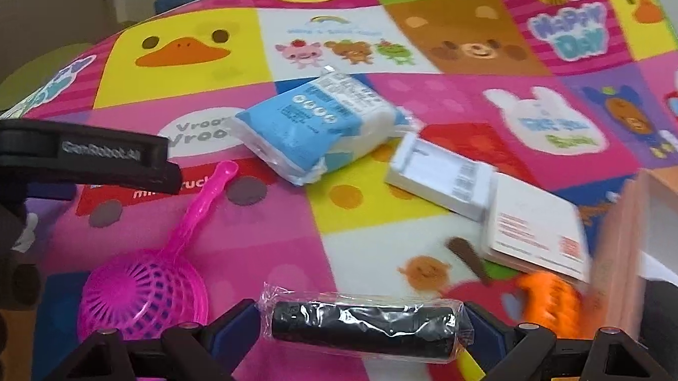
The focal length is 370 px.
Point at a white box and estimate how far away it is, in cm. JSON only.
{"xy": [440, 177], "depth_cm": 27.2}
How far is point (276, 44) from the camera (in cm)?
41.0
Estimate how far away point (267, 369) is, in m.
0.17
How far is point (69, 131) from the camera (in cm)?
10.5
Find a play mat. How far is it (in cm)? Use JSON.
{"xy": [352, 200], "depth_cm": 26.0}
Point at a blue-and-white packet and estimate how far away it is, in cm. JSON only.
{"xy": [317, 125], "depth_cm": 24.5}
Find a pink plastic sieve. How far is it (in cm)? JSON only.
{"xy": [147, 290], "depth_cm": 15.6}
